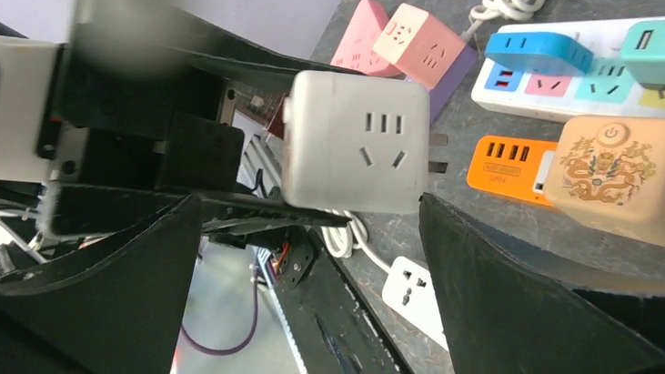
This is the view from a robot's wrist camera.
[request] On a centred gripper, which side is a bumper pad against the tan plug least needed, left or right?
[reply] left
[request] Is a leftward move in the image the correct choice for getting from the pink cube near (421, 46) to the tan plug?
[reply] no
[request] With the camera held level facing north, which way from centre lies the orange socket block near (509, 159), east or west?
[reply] east
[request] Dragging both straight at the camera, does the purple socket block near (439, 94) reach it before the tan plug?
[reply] no
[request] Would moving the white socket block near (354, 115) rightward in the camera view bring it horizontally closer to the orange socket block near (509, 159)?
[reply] yes
